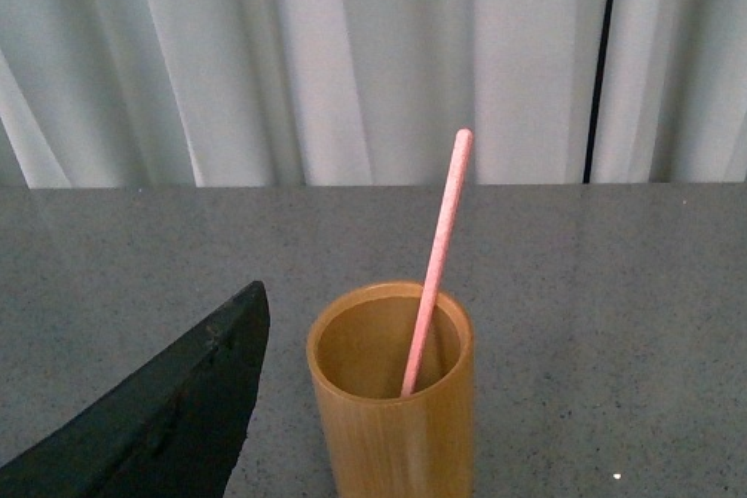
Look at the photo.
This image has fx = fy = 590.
To aim the arm at the holder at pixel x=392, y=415, jog it 34 mm left and 160 mm down.
For the fingers to line up with the chopstick, the hand should shift 15 mm left.
Counting only the direction the gripper points, the holder is ahead of the jaw tips by 98 mm.
